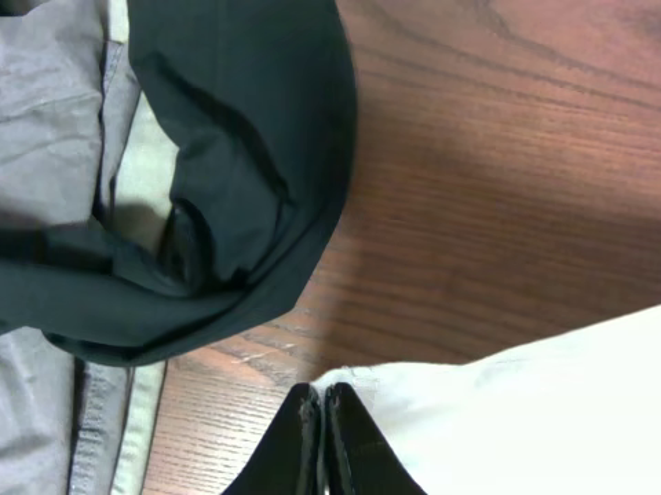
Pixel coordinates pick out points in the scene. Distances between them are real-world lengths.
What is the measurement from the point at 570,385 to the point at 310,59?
0.795ft

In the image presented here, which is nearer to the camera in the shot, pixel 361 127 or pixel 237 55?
pixel 237 55

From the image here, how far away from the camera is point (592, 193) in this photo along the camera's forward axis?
10.64 inches

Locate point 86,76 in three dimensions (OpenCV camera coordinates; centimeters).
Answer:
(-13.5, -9.4, 24.2)

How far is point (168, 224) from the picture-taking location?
253 mm

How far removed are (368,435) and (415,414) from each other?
19.9cm

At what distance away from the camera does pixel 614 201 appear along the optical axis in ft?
0.885

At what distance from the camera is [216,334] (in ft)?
0.783

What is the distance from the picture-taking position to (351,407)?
7.8 cm

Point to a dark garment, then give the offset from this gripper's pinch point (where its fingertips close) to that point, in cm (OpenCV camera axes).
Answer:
(236,124), offset (-5.0, -10.2, 15.3)

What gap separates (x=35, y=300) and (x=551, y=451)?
286 mm

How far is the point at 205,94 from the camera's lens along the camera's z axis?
0.815 ft

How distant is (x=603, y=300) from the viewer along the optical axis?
26.6 cm

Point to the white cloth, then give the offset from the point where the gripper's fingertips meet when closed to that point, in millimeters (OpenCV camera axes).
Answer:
[568,399], offset (139, 54, 162)

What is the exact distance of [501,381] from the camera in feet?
0.841

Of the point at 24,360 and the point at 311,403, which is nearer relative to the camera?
the point at 311,403

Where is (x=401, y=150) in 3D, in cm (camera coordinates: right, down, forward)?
(4.3, -5.9, 27.3)

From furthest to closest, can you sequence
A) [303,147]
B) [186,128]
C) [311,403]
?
[303,147], [186,128], [311,403]

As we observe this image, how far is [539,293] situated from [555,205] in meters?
0.054
